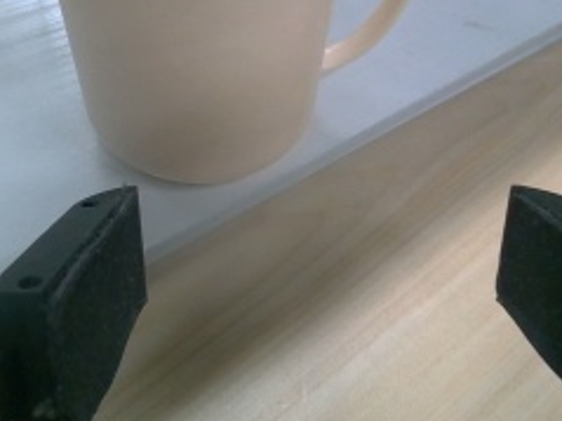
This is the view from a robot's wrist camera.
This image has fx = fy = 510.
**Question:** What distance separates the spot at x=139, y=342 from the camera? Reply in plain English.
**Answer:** Relative to the camera, the spot at x=139, y=342 sits at a depth of 6.4 inches.

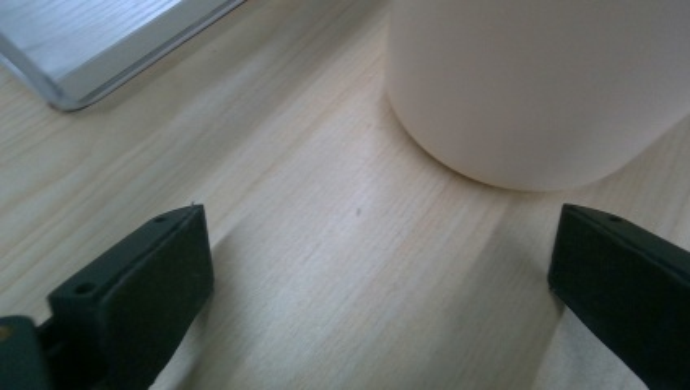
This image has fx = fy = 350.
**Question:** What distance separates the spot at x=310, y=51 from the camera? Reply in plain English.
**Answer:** Relative to the camera, the spot at x=310, y=51 sits at a depth of 5.3 inches.

